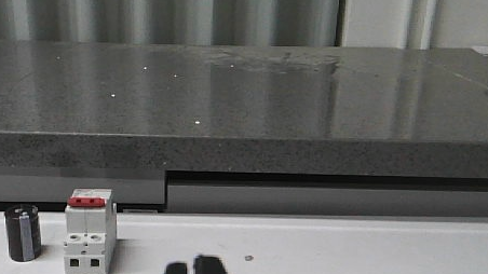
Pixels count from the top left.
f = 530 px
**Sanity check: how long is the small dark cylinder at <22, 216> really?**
It comes to about 0.052 m.

